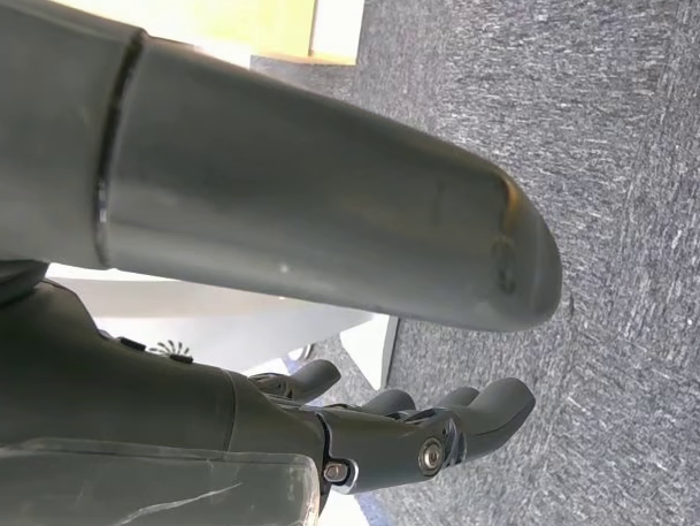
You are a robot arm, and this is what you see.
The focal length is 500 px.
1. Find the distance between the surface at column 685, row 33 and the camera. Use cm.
About 64.9 centimeters
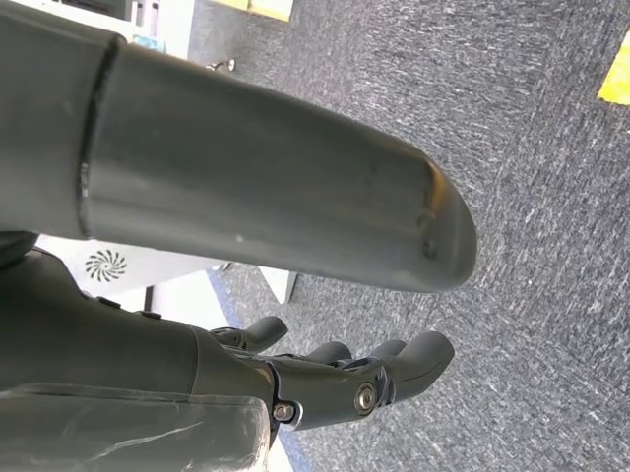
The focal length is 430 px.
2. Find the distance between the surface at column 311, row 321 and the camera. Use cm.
About 143.4 centimeters
